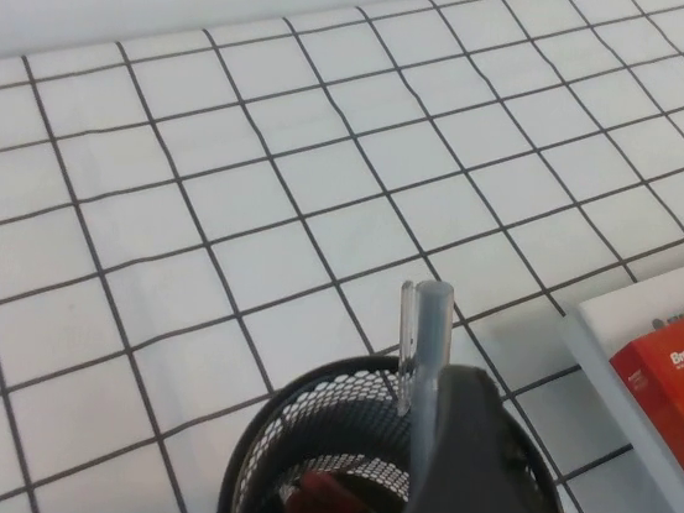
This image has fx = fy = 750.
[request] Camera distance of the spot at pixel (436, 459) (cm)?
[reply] 8.3
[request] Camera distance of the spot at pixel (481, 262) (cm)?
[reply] 36.7
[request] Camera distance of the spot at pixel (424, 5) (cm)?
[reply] 47.7
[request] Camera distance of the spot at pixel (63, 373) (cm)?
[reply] 30.2
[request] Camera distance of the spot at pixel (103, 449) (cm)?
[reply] 28.7
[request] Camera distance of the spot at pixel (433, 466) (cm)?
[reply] 8.1
